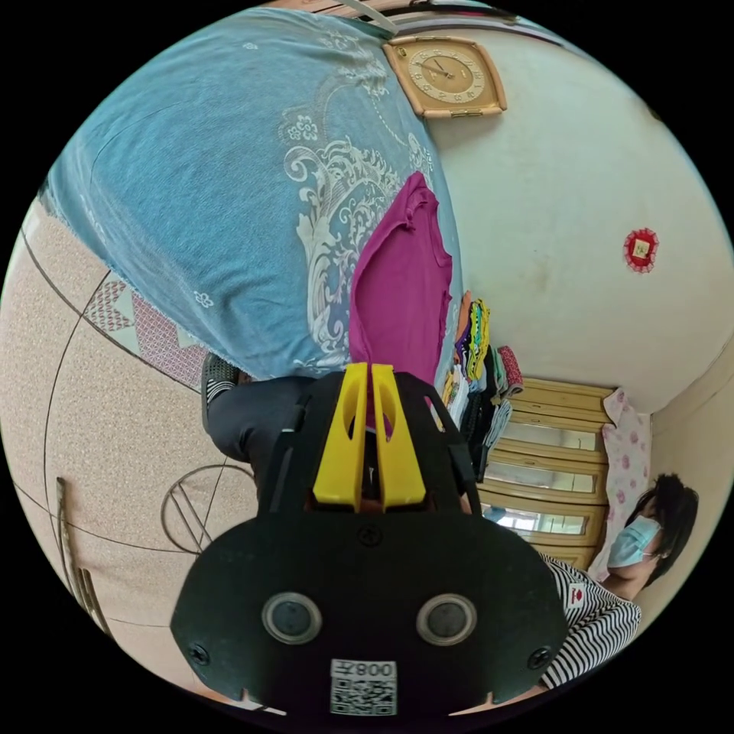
* **distance from camera to the spot at (455, 363):** 5 feet.
* **distance from camera to the spot at (529, 384):** 7 feet.
* **distance from camera to the spot at (520, 258):** 4 feet.
* **distance from camera to the spot at (468, 361):** 5 feet.
* **distance from camera to the spot at (472, 370):** 5 feet.
* **distance from camera to the spot at (471, 314):** 5 feet.
* **the spot at (455, 363) to the spot at (313, 533) straight line:** 5 feet.
